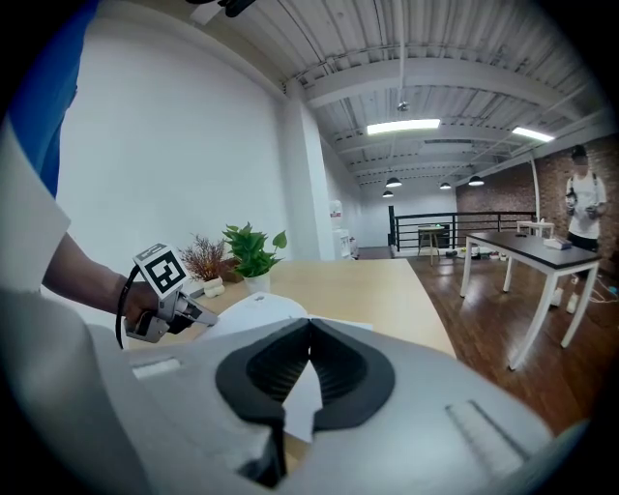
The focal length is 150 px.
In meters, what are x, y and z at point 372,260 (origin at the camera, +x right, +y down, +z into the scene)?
(0.368, 0.079, 0.828)

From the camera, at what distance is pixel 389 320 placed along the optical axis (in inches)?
12.56

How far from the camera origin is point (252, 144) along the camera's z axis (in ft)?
3.421

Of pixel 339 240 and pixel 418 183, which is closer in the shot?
pixel 339 240

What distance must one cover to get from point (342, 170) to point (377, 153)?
1.296 meters

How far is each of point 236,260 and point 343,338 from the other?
2.917 feet

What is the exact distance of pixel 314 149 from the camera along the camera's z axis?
1579 millimetres

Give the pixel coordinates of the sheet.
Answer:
(254, 307)

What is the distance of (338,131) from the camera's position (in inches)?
106.54

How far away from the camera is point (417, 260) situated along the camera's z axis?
2.736 metres

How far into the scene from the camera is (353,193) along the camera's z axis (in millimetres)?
4803

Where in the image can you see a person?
(582, 192)

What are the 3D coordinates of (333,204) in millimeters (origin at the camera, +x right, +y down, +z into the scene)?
(339, -658, 2168)

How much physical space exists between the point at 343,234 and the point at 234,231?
1928 mm

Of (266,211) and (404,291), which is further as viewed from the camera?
(266,211)

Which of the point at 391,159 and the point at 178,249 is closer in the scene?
the point at 178,249

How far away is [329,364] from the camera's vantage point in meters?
0.075

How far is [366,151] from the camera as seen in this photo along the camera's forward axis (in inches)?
145.46

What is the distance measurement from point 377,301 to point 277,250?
43.75 inches
